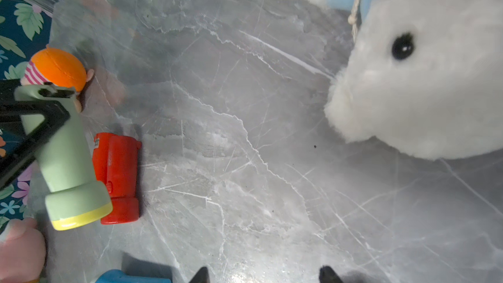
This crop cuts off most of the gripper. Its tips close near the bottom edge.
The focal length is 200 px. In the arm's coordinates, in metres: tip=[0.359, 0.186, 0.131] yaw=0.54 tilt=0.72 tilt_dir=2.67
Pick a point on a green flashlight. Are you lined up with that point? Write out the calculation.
Green flashlight: pixel (65, 165)
Going straight down, the gripper lands at: (308, 234)
Offset right in the picture ≈ -0.191 m
Offset up in the picture ≈ 0.059 m
Picture right, in the arm's axes = (cos(yaw), sin(yaw)) = (cos(0.54), sin(0.54)) = (0.858, 0.514)
Picture up, in the arm's axes = (-sin(yaw), cos(yaw)) = (-0.514, 0.858)
Move = offset right × picture right + offset up × picture up = -0.191 × (0.858, 0.514) + 0.059 × (-0.514, 0.858) = (-0.194, -0.048) m
New position = tip + move = (0.359, 0.186) + (-0.194, -0.048) = (0.165, 0.138) m
Length of the move = √((-0.194)² + (-0.048)²) = 0.200 m
Lined up (within 0.02 m)? 0.200 ≥ 0.02, so no
